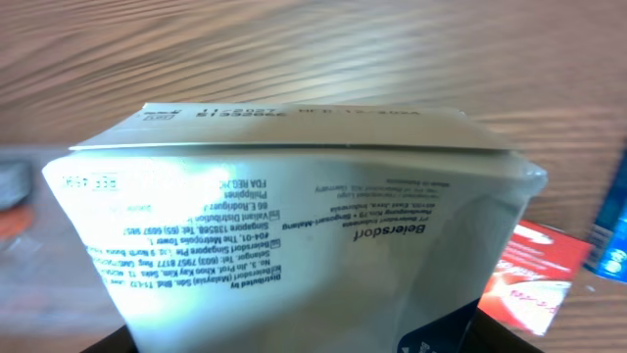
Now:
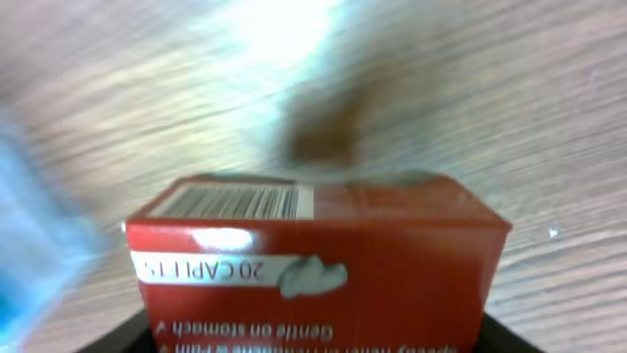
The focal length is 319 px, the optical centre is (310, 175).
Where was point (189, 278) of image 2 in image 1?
moved
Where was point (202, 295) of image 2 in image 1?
on the gripper
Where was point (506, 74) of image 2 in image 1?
[579, 185]
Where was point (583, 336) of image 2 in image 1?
out of view
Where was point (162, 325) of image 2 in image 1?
on the gripper
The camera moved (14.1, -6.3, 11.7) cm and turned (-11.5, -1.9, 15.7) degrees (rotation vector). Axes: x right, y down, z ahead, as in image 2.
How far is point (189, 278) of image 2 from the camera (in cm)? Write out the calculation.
Match in image 1: it moved, so can't triangulate
Depth by eye ≈ 5.4 cm
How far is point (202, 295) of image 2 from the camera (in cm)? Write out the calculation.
Match in image 1: it moves with the camera, so can't triangulate
Depth by eye ≈ 5.5 cm
